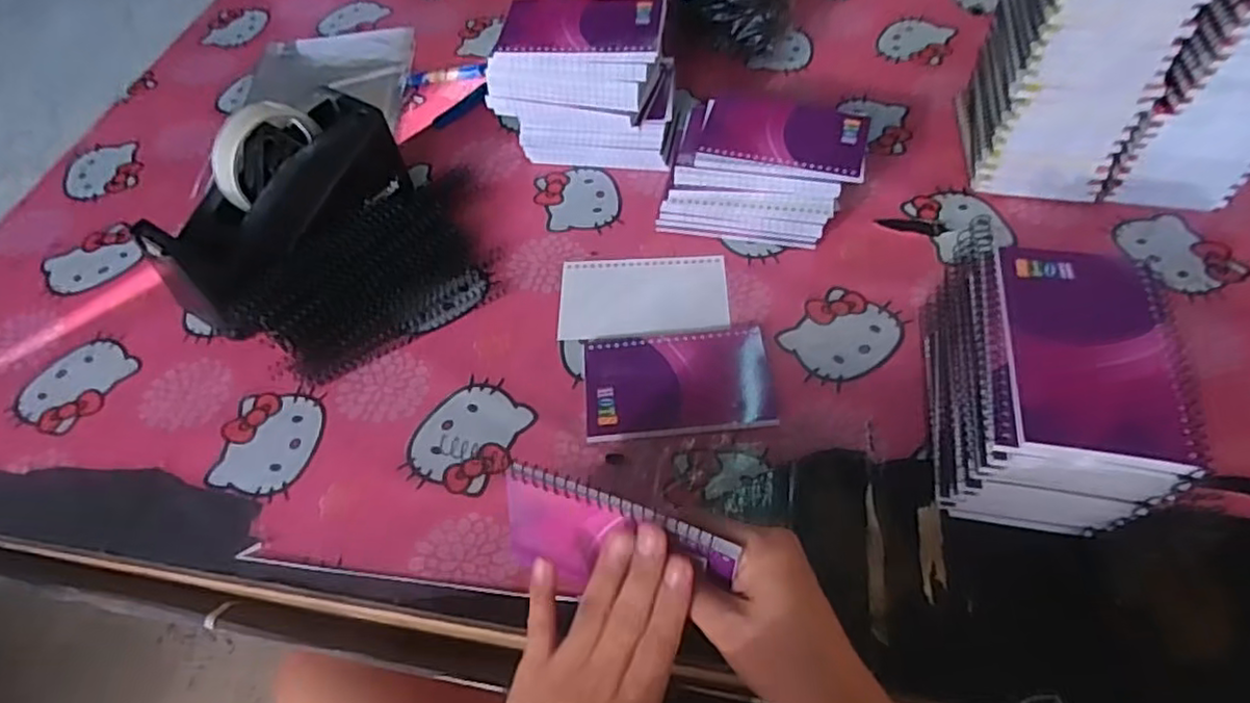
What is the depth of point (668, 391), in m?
0.482
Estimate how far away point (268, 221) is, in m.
0.503
